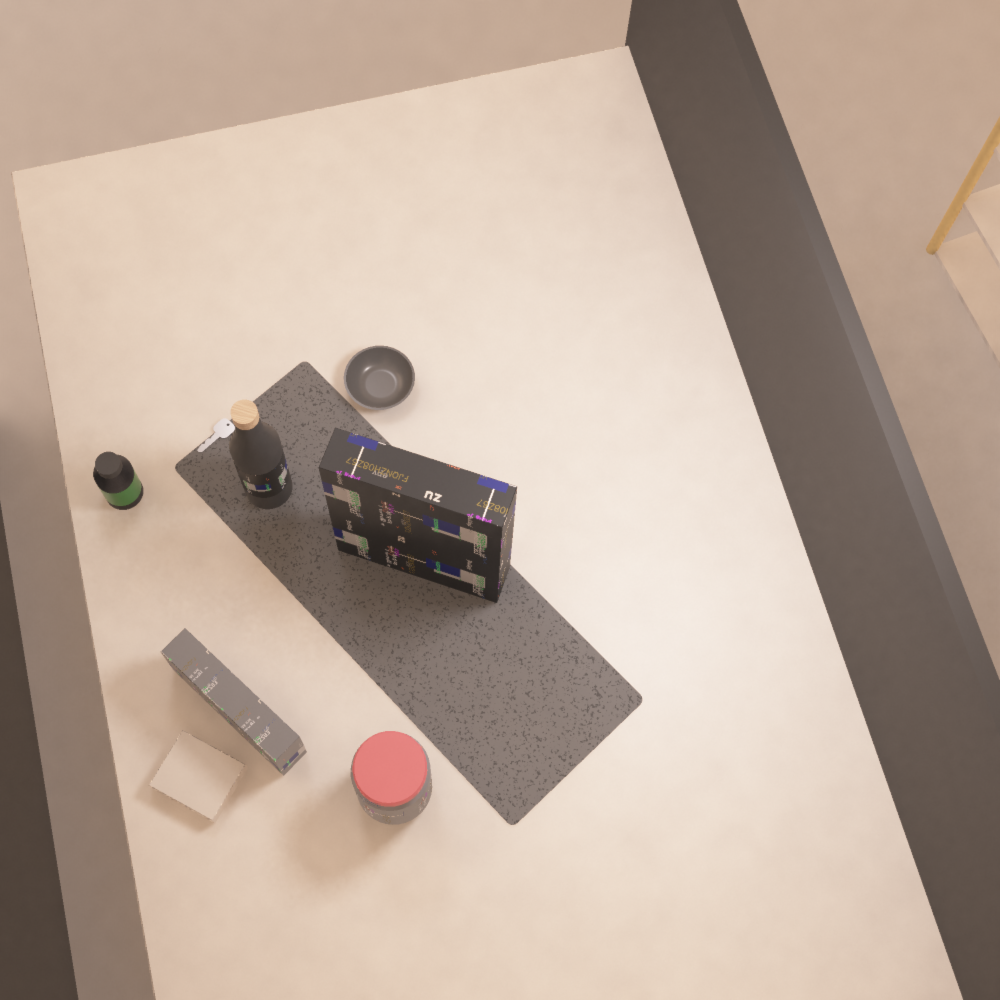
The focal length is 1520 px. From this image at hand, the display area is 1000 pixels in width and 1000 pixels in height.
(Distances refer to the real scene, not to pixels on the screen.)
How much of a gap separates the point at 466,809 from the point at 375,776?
0.159 m

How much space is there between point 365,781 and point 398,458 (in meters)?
0.355

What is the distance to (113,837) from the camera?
2433 millimetres

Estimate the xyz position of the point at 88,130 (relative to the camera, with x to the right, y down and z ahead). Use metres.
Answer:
(-0.788, -0.708, 2.904)

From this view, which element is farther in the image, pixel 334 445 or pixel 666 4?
pixel 666 4

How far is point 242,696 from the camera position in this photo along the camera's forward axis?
1.724 m

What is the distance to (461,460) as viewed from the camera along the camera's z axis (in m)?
1.927

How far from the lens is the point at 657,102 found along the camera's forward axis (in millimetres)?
2080

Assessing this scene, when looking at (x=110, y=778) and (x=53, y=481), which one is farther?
(x=53, y=481)

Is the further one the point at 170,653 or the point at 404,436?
the point at 404,436

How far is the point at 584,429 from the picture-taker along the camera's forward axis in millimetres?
1946

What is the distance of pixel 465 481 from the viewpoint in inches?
63.79

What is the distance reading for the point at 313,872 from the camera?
5.713ft

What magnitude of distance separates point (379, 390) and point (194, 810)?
0.576 meters

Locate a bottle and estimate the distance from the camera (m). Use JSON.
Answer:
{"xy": [117, 481], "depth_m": 1.824}

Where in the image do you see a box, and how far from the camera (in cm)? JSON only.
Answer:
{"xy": [198, 776], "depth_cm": 175.5}

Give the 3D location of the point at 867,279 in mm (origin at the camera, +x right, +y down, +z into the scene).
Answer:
(685, -411, 2827)

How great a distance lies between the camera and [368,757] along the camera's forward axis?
166.6cm

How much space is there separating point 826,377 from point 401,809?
2.190 feet
